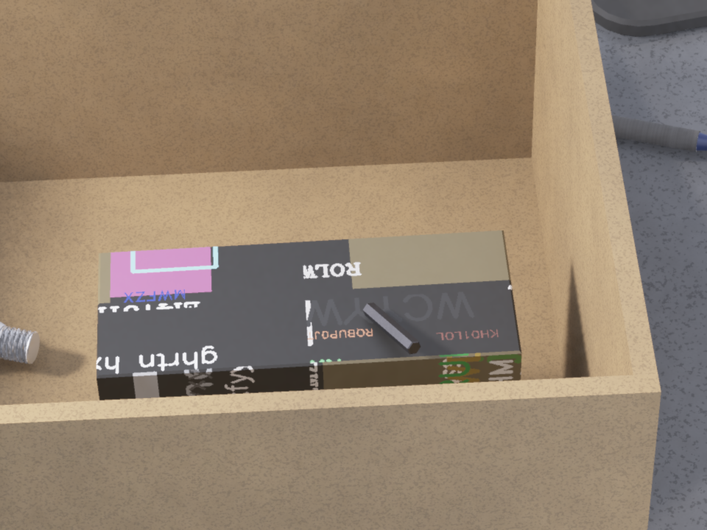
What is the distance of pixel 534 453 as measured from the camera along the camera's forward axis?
799 millimetres

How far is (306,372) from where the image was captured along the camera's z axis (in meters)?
0.897

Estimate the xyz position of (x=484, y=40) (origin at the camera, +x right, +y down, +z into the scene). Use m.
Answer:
(0.056, -0.096, 1.056)

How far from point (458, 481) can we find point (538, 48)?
293mm

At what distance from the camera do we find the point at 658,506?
96.7cm

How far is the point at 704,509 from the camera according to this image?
0.965m

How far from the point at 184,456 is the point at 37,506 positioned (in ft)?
0.176

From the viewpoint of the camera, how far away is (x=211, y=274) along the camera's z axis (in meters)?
0.927

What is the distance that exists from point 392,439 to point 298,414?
33mm

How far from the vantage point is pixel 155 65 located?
1058 mm

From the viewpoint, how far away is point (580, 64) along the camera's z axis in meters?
0.894

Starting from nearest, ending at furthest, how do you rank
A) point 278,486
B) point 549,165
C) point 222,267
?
point 278,486 < point 222,267 < point 549,165

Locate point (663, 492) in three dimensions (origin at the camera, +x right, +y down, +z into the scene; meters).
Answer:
(0.122, 0.089, 0.971)

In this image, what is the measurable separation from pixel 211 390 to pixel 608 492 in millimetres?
163

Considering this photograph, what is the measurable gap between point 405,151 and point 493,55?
0.065 meters

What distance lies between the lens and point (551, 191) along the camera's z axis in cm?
102.3

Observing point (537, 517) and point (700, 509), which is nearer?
point (537, 517)

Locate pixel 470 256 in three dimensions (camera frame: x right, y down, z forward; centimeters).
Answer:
(4.4, -0.3, 93.1)

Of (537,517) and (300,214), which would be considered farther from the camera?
(300,214)

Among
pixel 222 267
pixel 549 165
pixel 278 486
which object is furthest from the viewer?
pixel 549 165

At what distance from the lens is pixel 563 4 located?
37.14 inches

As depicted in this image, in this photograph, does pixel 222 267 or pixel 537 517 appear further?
pixel 222 267

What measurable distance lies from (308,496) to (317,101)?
0.999 ft
